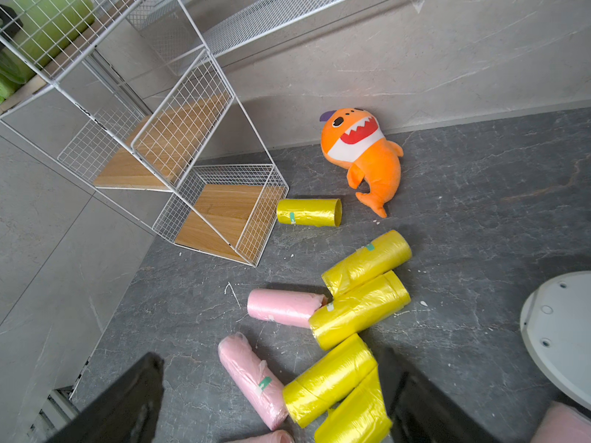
From the camera, the spot at pixel (99, 232) is more distant than the yellow rolls at (330, 380) by 32.4 centimeters.
Measured from the camera, the spot at pixel (374, 67) is 48.4 centimeters away.
The depth of the spot at pixel (250, 49) is 51.8 centimeters.
The spot at pixel (423, 278) has a depth from the camera of 39.6 centimeters.
The z-distance from the camera to the spot at pixel (542, 403) is 29.2 centimeters.
